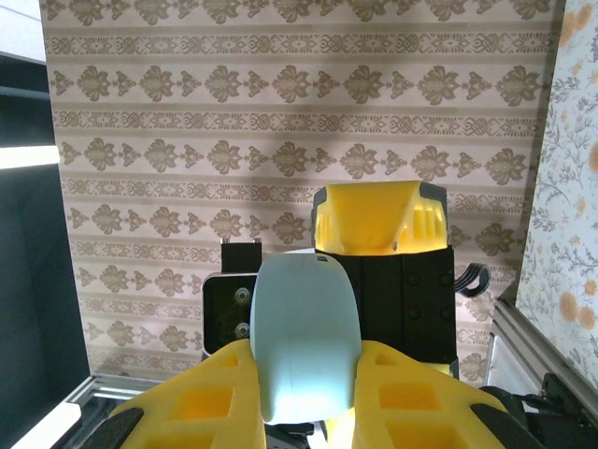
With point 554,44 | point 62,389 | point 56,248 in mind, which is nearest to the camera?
point 554,44

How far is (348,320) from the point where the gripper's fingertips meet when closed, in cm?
1.8

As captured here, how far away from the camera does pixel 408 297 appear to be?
0.18 meters

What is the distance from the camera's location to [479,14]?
0.63 metres

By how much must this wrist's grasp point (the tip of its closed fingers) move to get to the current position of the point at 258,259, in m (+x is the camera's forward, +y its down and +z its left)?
(0.108, -0.016, 0.025)

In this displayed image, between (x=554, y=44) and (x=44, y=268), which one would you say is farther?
(x=44, y=268)

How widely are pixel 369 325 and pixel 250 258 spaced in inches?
2.84

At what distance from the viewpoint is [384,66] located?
2.194 feet

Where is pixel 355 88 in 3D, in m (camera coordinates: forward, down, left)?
(0.684, -0.255, -0.101)

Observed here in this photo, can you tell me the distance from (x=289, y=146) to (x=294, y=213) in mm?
137

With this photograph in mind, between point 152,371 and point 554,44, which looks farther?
point 152,371

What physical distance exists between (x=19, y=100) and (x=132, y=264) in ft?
7.27

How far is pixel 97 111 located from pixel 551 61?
878 mm

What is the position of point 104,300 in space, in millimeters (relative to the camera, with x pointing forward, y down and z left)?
(874, 185, 477)

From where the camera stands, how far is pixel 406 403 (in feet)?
0.24

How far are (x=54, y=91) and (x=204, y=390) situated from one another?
91.8 centimetres

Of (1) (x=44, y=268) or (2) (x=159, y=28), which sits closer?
(2) (x=159, y=28)

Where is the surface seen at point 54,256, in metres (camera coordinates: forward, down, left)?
(2.562, 0.231, 1.753)

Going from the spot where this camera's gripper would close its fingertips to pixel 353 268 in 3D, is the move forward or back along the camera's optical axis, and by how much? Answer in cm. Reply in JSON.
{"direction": "forward", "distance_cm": 9.2}

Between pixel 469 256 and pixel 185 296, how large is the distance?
2.037 feet

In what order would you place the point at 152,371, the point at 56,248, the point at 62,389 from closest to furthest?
the point at 152,371, the point at 56,248, the point at 62,389

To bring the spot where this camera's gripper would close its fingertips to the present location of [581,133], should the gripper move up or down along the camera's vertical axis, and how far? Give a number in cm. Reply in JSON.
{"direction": "up", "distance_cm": 15.7}

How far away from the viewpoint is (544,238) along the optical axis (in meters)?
0.57

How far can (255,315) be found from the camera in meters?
0.09

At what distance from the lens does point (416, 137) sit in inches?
27.14

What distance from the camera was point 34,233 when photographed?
8.306 feet

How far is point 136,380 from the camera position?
3.004 ft
